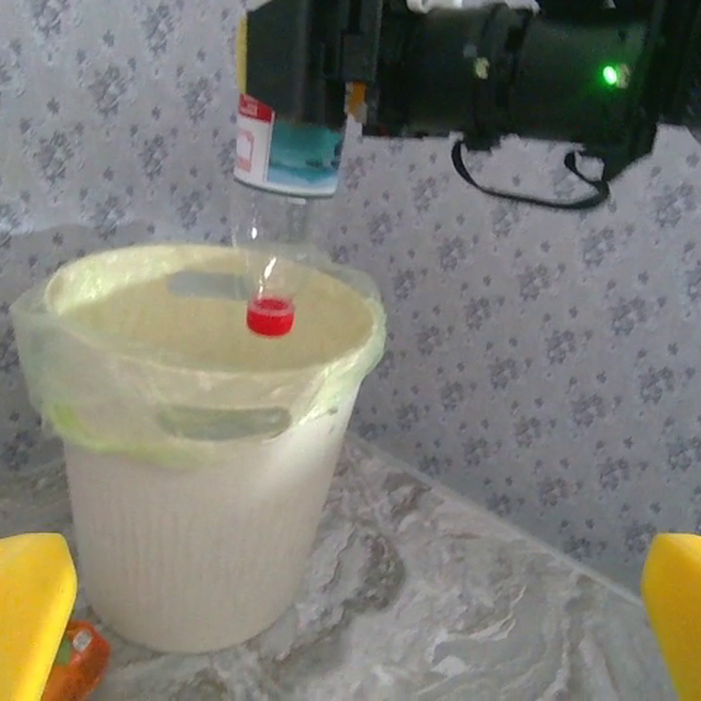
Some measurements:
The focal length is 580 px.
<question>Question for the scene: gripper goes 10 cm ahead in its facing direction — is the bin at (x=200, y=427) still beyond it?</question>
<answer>Yes.</answer>
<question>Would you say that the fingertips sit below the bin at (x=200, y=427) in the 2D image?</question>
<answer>Yes.</answer>
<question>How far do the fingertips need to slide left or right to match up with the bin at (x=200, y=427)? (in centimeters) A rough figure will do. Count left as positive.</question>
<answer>+10</answer>
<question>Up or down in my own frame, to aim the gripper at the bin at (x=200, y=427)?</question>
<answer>down</answer>
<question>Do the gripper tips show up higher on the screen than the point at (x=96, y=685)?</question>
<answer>Yes.</answer>
